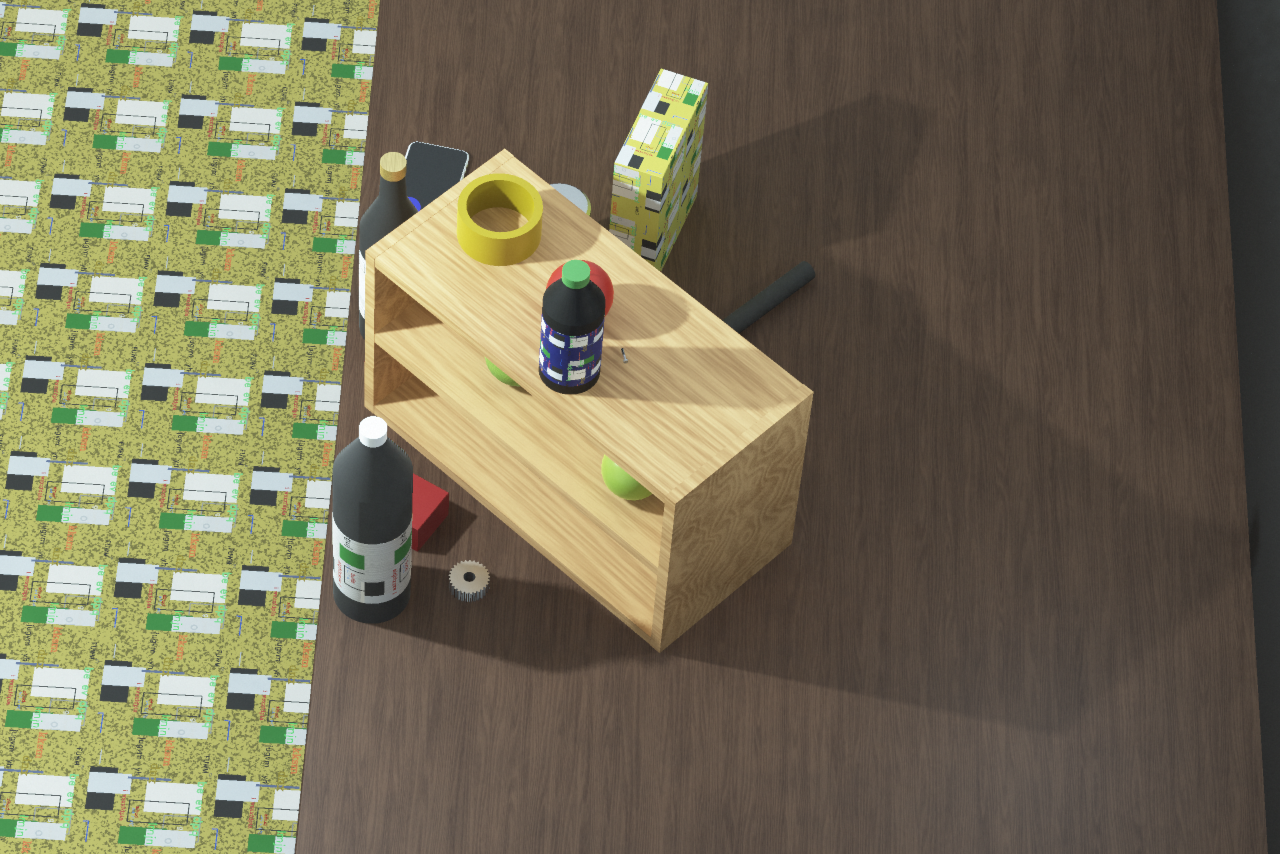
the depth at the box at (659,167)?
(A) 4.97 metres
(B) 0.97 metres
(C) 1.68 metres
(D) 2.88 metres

(A)

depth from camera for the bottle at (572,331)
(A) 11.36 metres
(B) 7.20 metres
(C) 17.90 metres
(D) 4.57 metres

(D)

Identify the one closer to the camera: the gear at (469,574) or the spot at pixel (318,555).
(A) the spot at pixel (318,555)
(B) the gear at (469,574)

(B)

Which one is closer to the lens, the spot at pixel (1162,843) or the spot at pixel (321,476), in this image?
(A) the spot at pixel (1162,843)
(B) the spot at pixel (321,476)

(A)

